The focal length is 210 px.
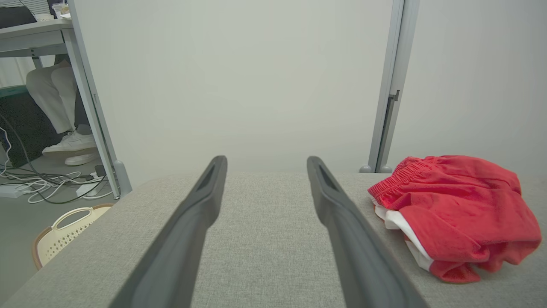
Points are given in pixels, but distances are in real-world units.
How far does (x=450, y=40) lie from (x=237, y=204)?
0.725m

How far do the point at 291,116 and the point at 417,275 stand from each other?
543 mm

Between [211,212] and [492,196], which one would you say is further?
[492,196]

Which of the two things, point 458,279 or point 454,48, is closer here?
point 458,279

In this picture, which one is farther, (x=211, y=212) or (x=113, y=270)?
(x=113, y=270)

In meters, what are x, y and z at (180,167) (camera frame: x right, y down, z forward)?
(-0.359, 0.071, 0.813)

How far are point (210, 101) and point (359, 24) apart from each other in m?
0.507

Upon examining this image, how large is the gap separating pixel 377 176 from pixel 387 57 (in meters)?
0.384

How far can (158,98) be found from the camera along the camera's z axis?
2.334ft

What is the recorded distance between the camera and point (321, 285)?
0.714ft

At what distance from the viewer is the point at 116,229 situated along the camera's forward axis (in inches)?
12.49

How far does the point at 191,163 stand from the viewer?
802 millimetres

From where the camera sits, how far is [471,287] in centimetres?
20.4

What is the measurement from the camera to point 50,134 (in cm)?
149.2

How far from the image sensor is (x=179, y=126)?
745 mm

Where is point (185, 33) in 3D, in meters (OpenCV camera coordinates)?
(-0.267, -0.351, 0.625)

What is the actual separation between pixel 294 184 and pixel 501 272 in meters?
0.302

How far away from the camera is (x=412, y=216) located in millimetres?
232

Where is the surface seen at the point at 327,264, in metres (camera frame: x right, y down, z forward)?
(0.063, 0.134, 0.241)

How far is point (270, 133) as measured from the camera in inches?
28.54

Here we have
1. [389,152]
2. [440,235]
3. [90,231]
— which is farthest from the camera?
[389,152]

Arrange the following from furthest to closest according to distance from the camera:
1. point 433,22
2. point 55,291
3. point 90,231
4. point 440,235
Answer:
point 433,22 > point 90,231 > point 55,291 > point 440,235

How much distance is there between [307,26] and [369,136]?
398 mm
